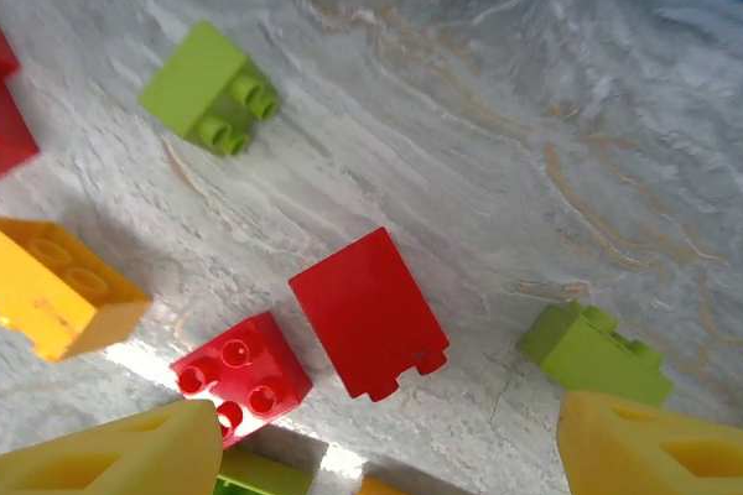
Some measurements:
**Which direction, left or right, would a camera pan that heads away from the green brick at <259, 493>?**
right

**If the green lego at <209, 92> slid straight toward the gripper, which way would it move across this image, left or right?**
right

